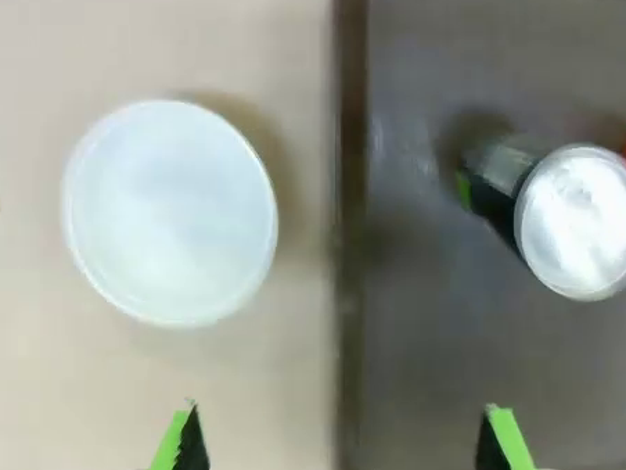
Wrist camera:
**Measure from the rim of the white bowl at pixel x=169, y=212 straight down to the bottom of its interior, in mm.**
42 millimeters.

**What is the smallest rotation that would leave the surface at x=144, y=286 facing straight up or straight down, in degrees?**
89 deg.

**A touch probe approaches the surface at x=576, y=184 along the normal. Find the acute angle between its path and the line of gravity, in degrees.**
1 deg.

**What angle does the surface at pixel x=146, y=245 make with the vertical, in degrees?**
87 deg.

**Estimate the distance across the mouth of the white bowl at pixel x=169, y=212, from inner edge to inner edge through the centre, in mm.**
104 millimeters.

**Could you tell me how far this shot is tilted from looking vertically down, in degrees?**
16 deg.

